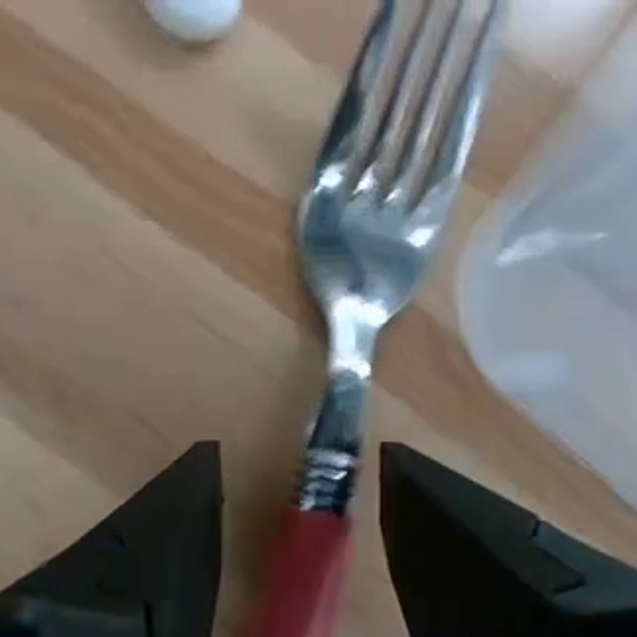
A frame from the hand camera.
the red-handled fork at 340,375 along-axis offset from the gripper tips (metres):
0.012
